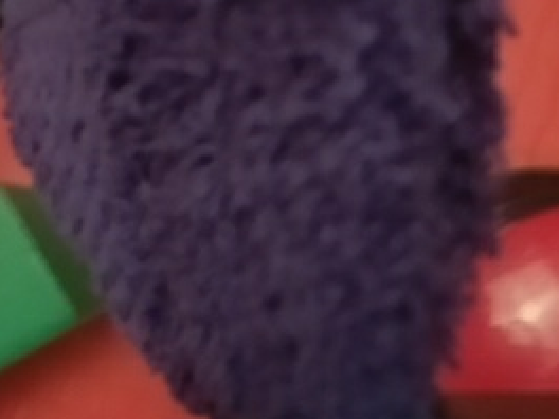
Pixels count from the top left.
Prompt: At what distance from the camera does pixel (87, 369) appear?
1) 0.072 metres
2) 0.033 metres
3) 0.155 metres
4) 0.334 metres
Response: 3

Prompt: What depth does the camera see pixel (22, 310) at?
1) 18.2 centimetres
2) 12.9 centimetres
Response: 2

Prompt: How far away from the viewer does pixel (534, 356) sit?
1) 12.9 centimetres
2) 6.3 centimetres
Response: 1

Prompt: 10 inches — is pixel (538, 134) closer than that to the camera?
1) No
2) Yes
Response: 2

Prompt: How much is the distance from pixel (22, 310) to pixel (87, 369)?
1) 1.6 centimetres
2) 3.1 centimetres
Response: 2

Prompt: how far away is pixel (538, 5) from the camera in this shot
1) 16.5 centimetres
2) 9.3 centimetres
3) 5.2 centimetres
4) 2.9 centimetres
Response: 1

